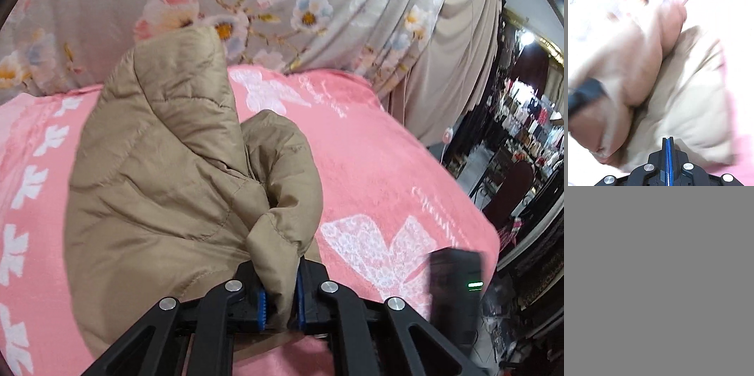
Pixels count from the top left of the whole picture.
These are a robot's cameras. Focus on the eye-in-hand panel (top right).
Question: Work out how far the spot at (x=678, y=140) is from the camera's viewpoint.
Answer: The depth is 12.9 cm.

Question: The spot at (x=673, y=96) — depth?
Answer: Somewhere near 16.2 cm.

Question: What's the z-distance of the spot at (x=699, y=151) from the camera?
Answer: It's 11.4 cm away.

